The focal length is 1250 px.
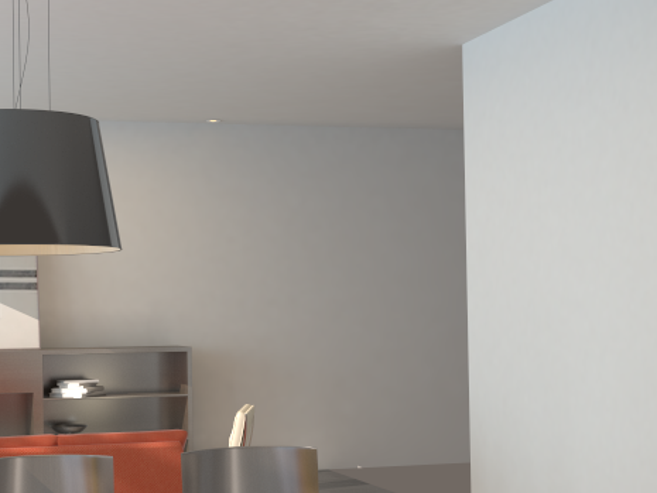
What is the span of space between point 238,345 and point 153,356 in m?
0.83

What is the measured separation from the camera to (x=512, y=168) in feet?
24.9

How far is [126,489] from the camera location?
602cm

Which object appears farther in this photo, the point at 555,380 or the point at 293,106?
the point at 293,106

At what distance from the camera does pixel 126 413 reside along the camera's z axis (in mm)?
10693

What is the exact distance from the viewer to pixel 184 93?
31.9 feet

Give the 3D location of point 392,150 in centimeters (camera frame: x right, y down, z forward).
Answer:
(59, -89, 1182)

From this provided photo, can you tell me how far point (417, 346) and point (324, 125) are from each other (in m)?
2.24

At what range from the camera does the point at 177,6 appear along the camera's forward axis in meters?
6.98

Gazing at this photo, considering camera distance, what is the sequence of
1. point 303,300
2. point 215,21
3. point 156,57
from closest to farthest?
1. point 215,21
2. point 156,57
3. point 303,300

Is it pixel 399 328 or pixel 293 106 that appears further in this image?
pixel 399 328

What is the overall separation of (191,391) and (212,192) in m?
1.90

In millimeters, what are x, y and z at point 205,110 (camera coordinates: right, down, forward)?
(-1038, -1142, 10544)

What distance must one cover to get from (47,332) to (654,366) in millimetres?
5989

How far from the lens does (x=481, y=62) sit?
7.98 meters

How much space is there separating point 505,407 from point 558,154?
5.25 feet

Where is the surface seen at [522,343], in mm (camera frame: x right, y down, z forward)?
(1130, 574, 7459)

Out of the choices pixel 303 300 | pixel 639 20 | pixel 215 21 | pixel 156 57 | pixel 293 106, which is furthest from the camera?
pixel 303 300

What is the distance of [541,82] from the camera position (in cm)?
726

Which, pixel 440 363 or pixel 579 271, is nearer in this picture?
pixel 579 271

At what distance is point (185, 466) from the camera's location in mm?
4097

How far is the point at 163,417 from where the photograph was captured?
425 inches

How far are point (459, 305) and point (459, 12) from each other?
5.01 m
